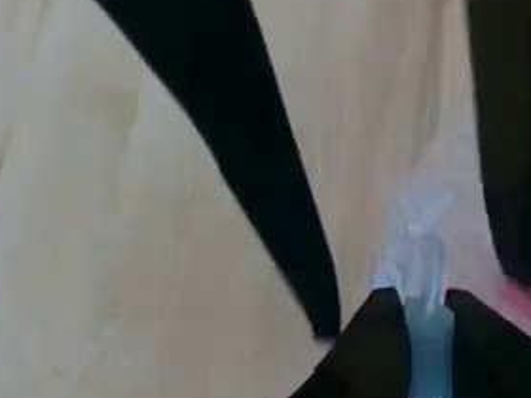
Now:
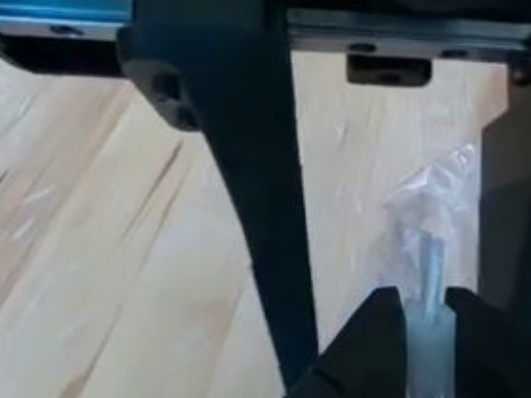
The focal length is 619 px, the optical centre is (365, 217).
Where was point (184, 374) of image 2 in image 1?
[94, 168]
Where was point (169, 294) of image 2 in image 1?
[65, 89]
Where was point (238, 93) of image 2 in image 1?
moved
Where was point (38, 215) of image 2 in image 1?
out of view
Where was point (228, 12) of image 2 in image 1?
moved
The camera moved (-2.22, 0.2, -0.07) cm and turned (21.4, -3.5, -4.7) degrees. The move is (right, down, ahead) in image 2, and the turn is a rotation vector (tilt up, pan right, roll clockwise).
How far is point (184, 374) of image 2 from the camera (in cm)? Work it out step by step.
Match in image 1: (94, 168)
Lens distortion: small
Without the rotation = (94, 168) rotated by (-21.4, 3.5, 4.7) degrees = (125, 381)
Parallax in x = 125 - 184 = -59 px
Pixels from centre = 125 - 365 = -240 px
Depth = (focal length * move right - pixels from centre * move ahead) / parallax = (619 * (-2.22) - (-240) * (-0.07)) / (-59) = (-1374.18 - 16.8) / (-59) = -1390.98 / (-59) = 23.6 cm
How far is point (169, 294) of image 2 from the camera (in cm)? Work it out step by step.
Match in image 1: (65, 89)
Lens distortion: small
Without the rotation = (65, 89) rotated by (-21.4, 3.5, 4.7) degrees = (116, 301)
Parallax in x = 116 - 169 = -53 px
Pixels from centre = 116 - 365 = -249 px
Depth = (focal length * move right - pixels from centre * move ahead) / parallax = (619 * (-2.22) - (-249) * (-0.07)) / (-53) = (-1374.18 - 17.43) / (-53) = -1391.61 / (-53) = 26.3 cm
